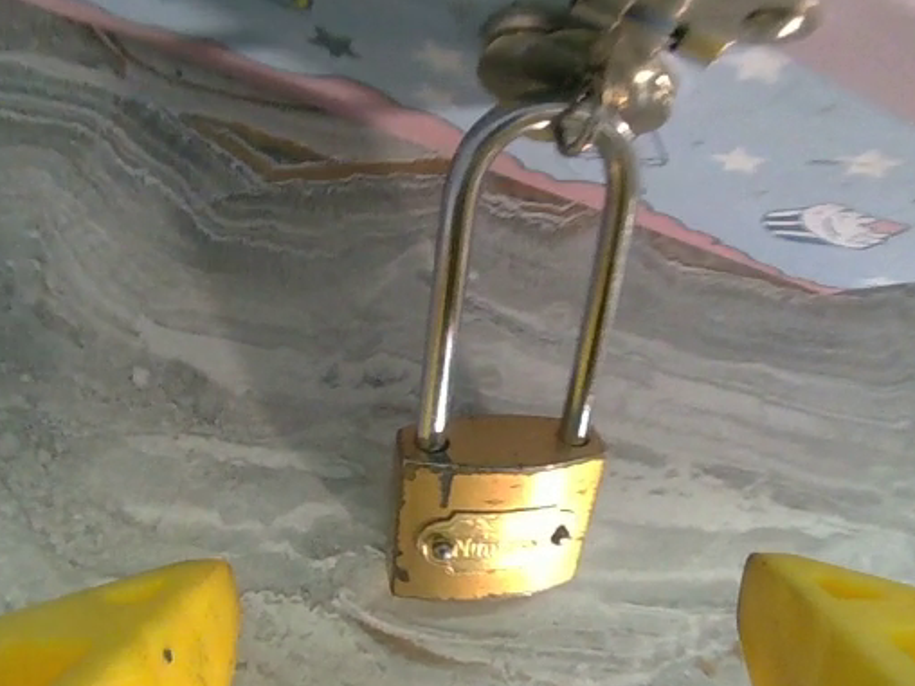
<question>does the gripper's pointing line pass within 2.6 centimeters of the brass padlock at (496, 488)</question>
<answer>Yes.</answer>
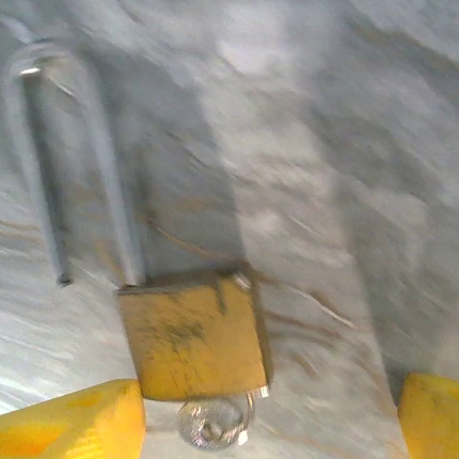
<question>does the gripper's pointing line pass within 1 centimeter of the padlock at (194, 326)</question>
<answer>No.</answer>
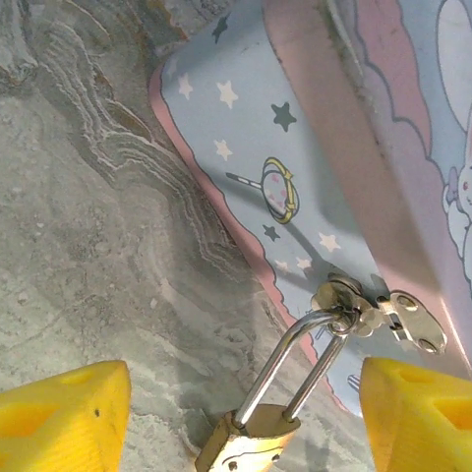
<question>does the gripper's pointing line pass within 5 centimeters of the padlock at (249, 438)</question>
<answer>Yes.</answer>
